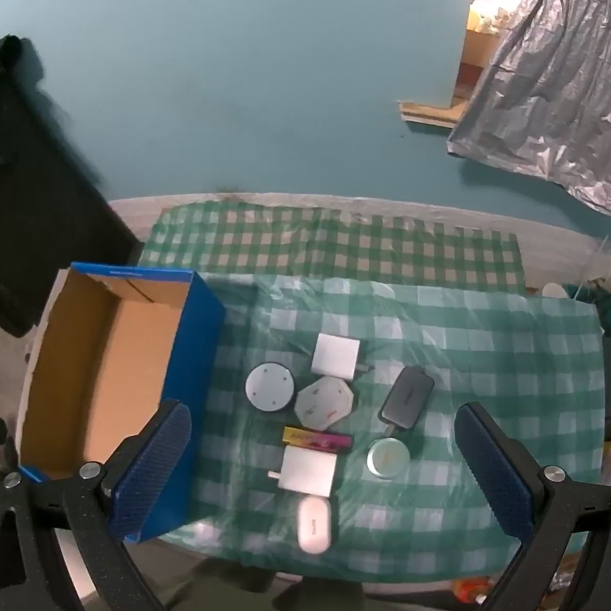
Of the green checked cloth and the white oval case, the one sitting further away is the green checked cloth.
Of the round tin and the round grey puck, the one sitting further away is the round grey puck.
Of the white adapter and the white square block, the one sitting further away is the white square block.
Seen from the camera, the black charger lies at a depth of 335 mm.
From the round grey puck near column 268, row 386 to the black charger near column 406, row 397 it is 156 mm.
